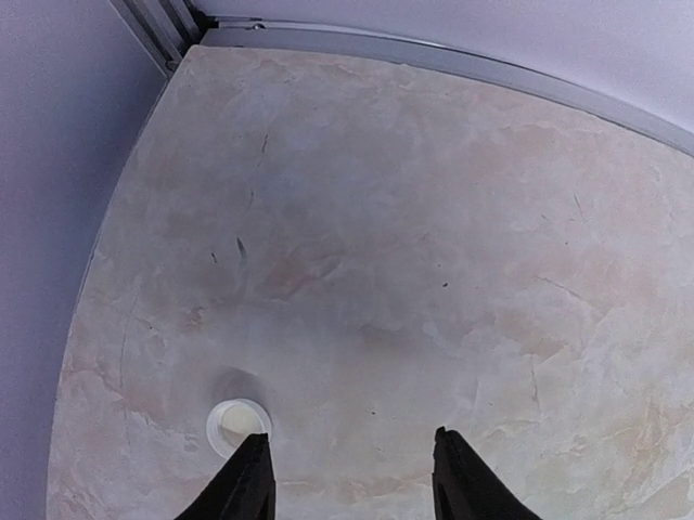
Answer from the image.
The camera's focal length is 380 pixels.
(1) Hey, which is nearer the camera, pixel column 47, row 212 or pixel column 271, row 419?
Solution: Pixel column 271, row 419.
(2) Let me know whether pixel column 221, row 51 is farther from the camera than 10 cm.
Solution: Yep.
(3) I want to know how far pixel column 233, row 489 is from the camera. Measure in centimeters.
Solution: Roughly 6.6 cm.
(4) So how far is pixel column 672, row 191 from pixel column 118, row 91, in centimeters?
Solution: Roughly 35.2 cm.
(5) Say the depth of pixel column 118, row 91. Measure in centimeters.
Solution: Roughly 21.6 cm.
